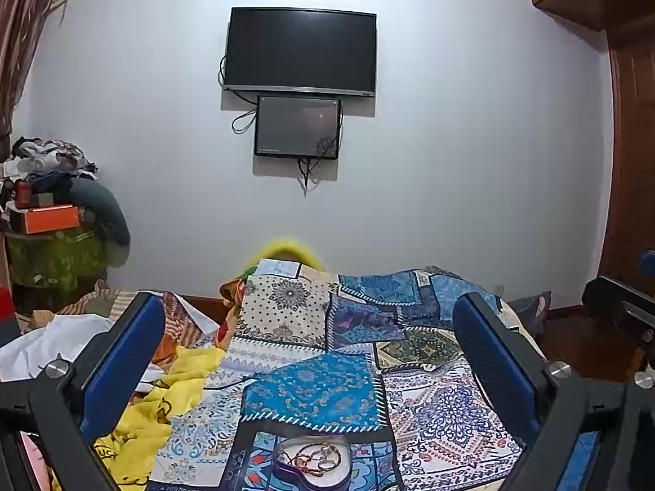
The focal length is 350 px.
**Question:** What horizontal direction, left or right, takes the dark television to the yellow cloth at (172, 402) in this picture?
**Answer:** Left.

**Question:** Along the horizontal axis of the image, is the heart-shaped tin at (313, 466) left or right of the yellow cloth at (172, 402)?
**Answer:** Right.

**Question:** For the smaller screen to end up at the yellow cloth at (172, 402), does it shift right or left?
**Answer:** Left.

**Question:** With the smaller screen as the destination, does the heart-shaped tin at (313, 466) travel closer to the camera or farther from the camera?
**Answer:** Farther.

